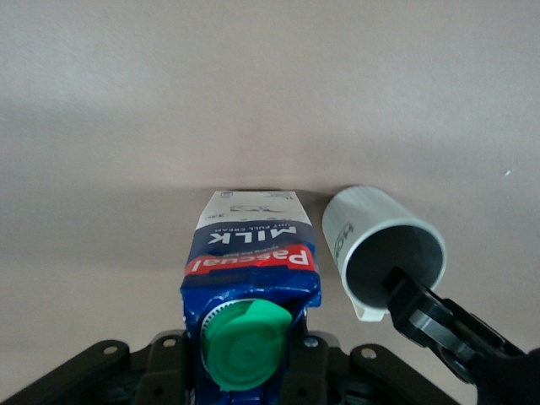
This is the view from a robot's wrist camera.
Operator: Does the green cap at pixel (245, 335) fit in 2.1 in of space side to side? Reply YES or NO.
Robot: YES
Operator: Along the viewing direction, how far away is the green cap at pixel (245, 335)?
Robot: 11.6 cm
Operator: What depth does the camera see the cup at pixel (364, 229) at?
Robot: 23.1 cm
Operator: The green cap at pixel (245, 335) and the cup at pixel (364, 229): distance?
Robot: 14.0 cm
